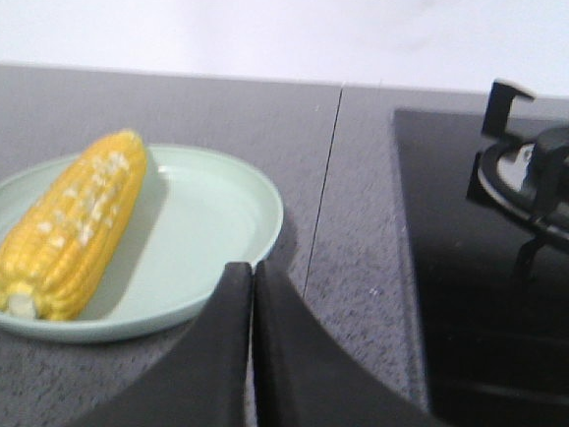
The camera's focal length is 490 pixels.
The z-distance from the camera to the green plate is 0.323 m.
The real width of the cob is roughly 0.047 m.
The real-world distance between the cob seen at (50, 262) and the green plate seen at (207, 210) is approximately 0.115 m.
